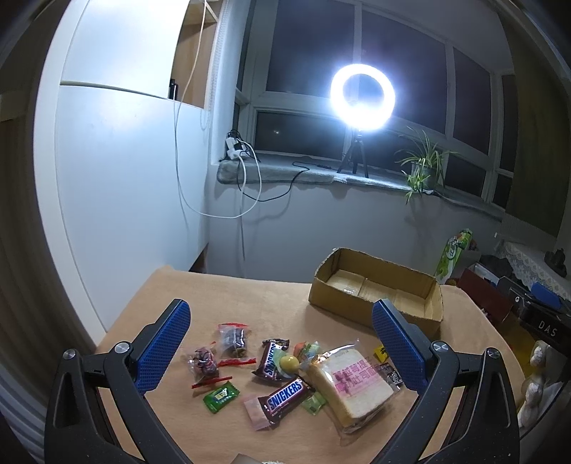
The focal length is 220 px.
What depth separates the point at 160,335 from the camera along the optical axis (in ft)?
0.247

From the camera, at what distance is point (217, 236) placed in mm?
876

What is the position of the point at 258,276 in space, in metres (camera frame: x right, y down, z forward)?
(-0.100, 0.171, 0.942)

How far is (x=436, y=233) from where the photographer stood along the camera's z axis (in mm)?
853

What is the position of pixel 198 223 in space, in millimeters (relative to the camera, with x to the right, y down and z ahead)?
(-298, -48, 745)

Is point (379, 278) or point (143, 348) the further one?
point (379, 278)

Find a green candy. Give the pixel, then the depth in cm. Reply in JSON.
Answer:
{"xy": [221, 396], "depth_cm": 21.3}

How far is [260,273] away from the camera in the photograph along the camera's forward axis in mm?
937

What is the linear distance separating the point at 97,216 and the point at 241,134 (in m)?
1.284

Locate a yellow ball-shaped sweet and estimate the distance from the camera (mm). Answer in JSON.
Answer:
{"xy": [289, 363], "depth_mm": 264}

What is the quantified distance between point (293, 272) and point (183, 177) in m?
0.587

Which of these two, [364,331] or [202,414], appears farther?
[364,331]

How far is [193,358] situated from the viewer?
24.0cm

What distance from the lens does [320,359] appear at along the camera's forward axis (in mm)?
250

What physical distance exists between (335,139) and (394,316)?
157.5cm

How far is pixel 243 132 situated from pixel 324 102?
23.57 inches

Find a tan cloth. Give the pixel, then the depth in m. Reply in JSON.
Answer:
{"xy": [228, 289], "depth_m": 0.427}

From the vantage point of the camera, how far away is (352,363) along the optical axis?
0.248 m

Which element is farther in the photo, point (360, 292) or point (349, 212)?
point (349, 212)

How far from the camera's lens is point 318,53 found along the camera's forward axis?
1140 mm
